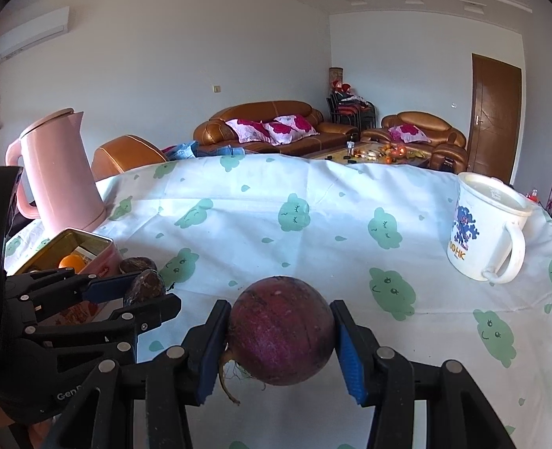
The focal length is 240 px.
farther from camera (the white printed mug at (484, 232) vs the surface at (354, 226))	surface at (354, 226)
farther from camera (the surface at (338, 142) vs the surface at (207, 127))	surface at (338, 142)
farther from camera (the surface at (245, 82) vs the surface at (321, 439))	surface at (245, 82)
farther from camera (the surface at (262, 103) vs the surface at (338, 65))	surface at (338, 65)
